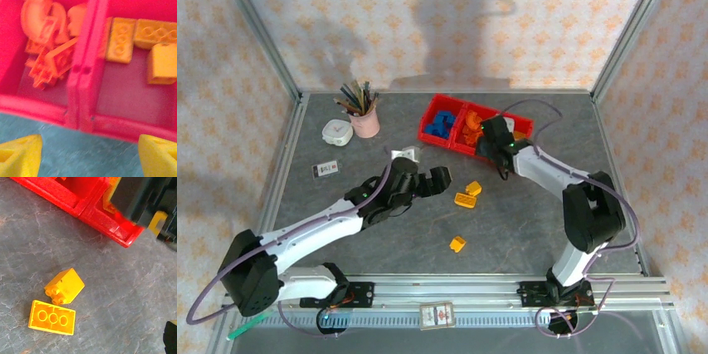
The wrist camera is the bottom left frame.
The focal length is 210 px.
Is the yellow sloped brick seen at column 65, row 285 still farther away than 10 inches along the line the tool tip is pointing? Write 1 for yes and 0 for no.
0
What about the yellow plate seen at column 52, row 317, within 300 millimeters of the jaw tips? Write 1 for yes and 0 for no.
1
